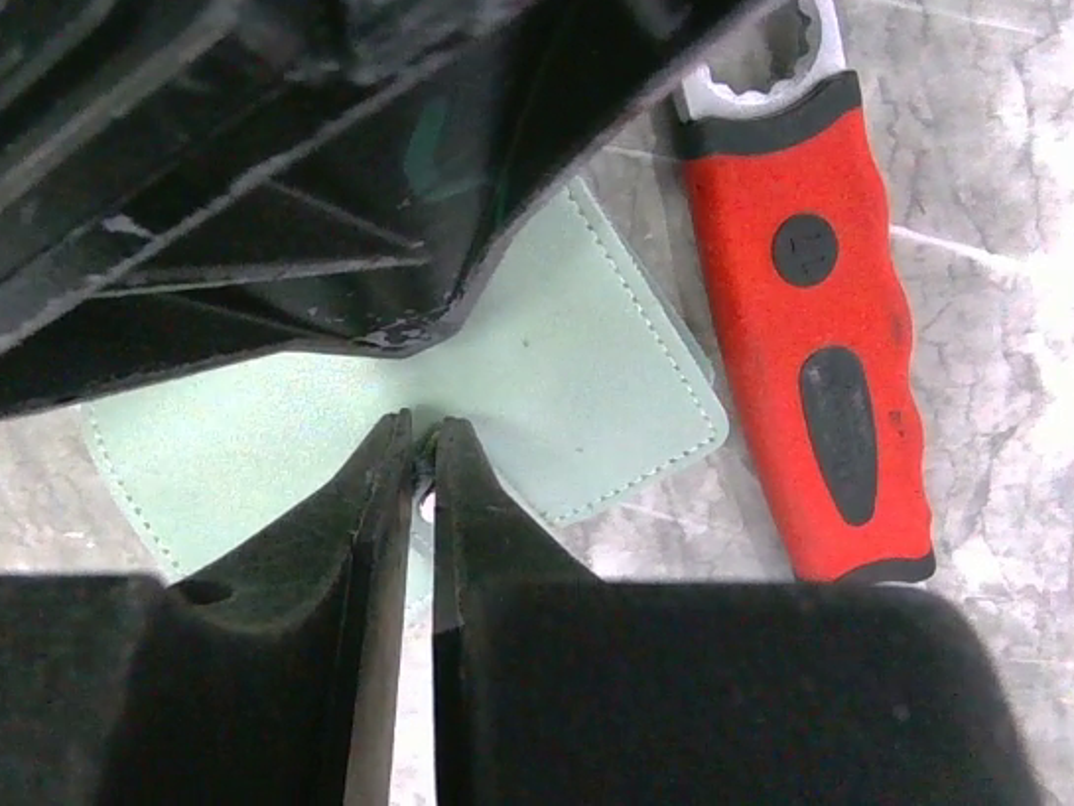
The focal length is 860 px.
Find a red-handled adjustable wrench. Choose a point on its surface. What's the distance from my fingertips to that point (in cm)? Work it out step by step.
Where the fingertips would meet: pixel (423, 436), depth ≈ 14.9 cm
Red-handled adjustable wrench: pixel (808, 308), depth ≈ 16.3 cm
Forward = object depth - fingertip depth = 16.3 - 14.9 = 1.4 cm
Right of the fingertips ≈ 7.3 cm
Down from the fingertips ≈ -2.3 cm
Total distance = √(forward² + right² + down²) = √(1.4² + 7.3² + (-2.3)²) = 7.8 cm
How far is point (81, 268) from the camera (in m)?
0.06
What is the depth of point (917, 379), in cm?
18.4
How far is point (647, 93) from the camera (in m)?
0.06
